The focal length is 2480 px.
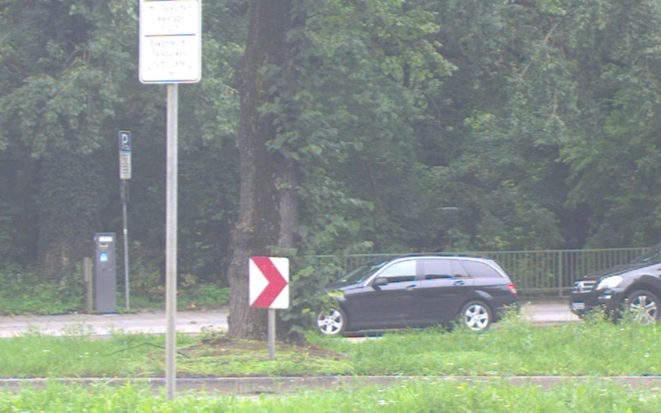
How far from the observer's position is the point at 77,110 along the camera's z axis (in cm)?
4772

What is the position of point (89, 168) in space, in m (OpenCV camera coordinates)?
(-5.06, -0.79, 52.03)

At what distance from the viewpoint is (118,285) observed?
49.2 m

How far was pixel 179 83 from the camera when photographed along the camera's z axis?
50.2m

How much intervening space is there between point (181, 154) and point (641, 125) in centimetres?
1500

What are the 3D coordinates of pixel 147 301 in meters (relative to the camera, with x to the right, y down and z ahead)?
(-3.76, 1.93, 50.59)

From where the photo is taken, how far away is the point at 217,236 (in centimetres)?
5530

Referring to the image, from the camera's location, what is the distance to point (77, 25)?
51.9m

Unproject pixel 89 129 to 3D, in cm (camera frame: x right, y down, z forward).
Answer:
(-508, -160, 5196)

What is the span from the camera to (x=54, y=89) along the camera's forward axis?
48.6 metres

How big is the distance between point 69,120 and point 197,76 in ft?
8.65

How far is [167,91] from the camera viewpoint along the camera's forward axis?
175 feet

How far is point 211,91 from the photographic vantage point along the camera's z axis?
161 ft

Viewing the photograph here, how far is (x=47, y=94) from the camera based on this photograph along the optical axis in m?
49.2
